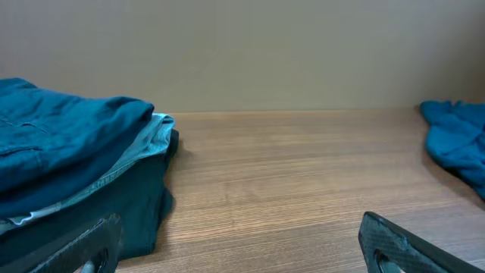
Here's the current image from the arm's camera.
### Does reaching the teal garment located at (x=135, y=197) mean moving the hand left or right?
left

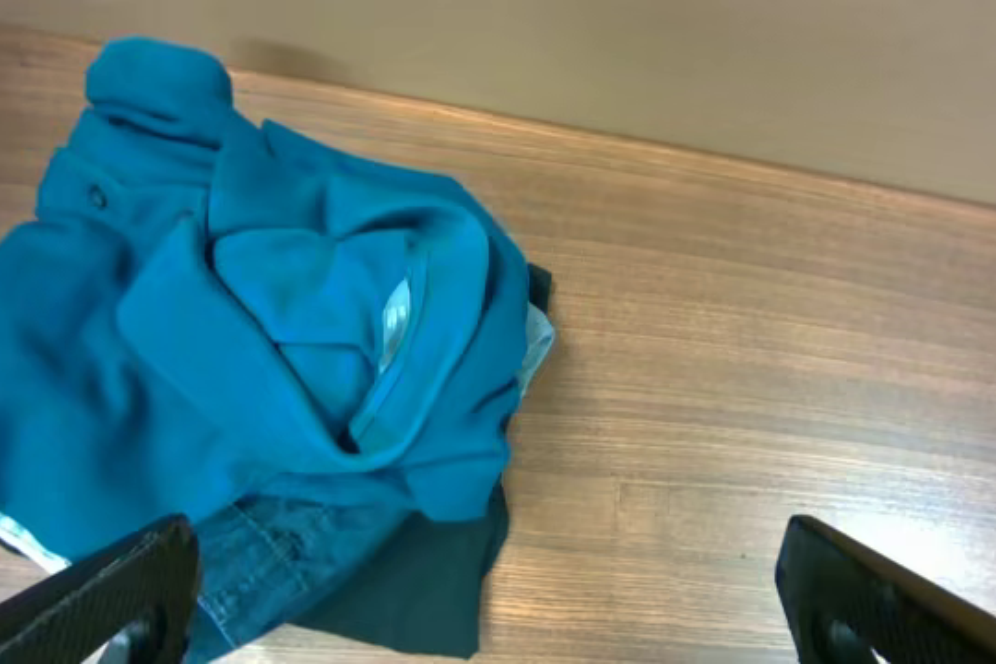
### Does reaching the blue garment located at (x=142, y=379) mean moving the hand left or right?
left

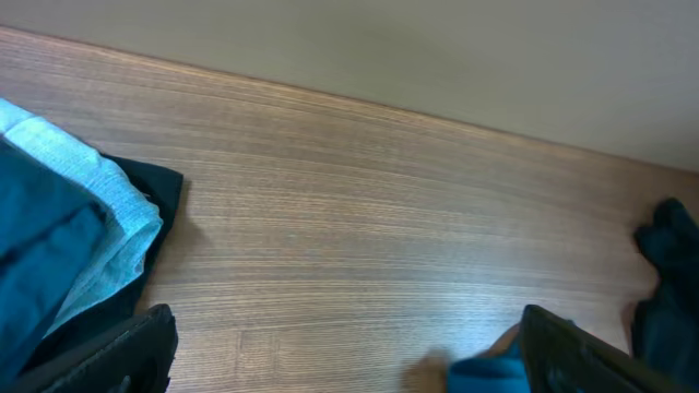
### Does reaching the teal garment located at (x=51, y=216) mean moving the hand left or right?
left

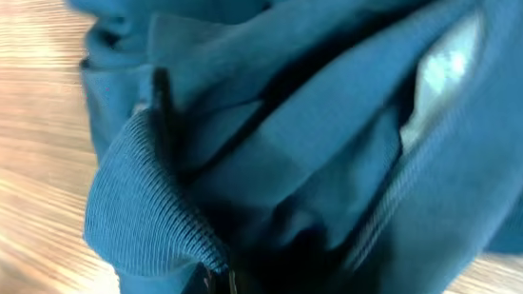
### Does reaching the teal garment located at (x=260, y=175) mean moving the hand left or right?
right

